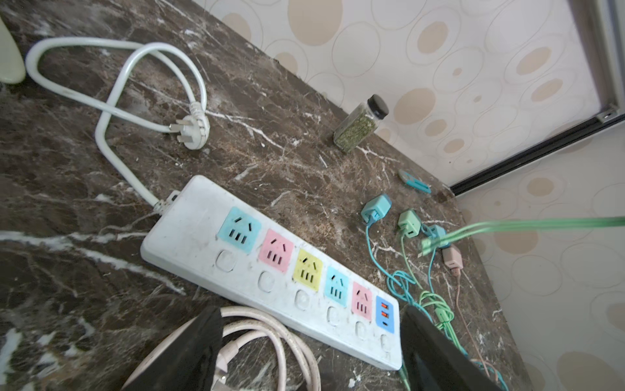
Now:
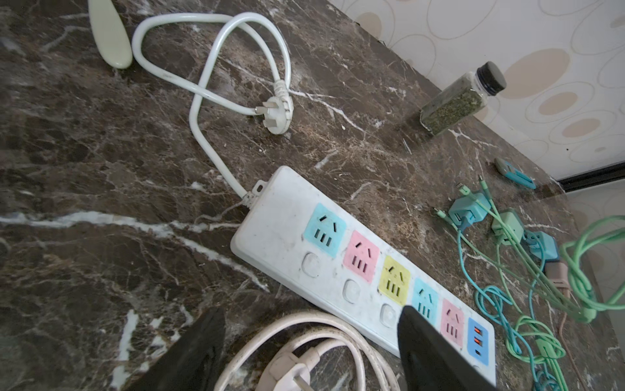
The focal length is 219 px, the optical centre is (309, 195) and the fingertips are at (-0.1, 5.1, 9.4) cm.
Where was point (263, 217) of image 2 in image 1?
[174, 220]
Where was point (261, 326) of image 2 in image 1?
[175, 328]
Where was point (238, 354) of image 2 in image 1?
[145, 359]
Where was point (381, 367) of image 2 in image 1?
[301, 350]
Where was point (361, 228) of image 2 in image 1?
[277, 227]
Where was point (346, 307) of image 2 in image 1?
[261, 295]
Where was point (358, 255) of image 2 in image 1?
[273, 250]
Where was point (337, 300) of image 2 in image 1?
[252, 290]
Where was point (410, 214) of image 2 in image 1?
[327, 217]
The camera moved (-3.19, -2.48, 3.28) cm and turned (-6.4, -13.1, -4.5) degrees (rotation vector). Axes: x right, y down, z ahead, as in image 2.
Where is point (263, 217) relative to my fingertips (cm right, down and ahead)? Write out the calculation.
In image 1: (174, 220)
Lens distortion: small
With the camera's turn undone = (174, 220) rotated by (6.4, 13.1, 4.5) degrees = (235, 186)
Shift in y = 186 - 217 = -31 px
Pixels from centre = 186 - 195 = -9 px
Depth = (focal length · move down - pixels from centre · move ahead) / shift = (219 · (-2.48) - (-9) · 3.28) / (-31) = (-543.12 - (-29.52)) / (-31) = -513.6 / (-31) = 16.6 cm
Right of the camera ≈ -3.5 cm
Down from the camera ≈ 1.5 cm
From the fingertips = (right, down, depth) - fingertips = (-3.5, 1.5, 16.6) - (-0.1, 5.1, 9.4) = (-3.4, -3.6, 7.2) cm
Between the fingers? no
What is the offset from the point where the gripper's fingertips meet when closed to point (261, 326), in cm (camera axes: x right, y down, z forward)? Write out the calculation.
In image 1: (175, 328)
Lens distortion: small
With the camera's turn undone = (175, 328) rotated by (6.4, 13.1, 4.5) degrees = (234, 278)
Shift in y = 278 - 326 = -48 px
Pixels from centre = 278 - 195 = 83 px
Depth = (focal length · move down - pixels from centre · move ahead) / shift = (219 · (-2.48) - 83 · 3.28) / (-48) = (-543.12 - 272.24) / (-48) = -815.36 / (-48) = 17.0 cm
Right of the camera ≈ -3.8 cm
Down from the camera ≈ 9.5 cm
From the fingertips = (right, down, depth) - fingertips = (-3.8, 9.5, 17.0) - (-0.1, 5.1, 9.4) = (-3.7, 4.4, 7.6) cm
Between the fingers? no
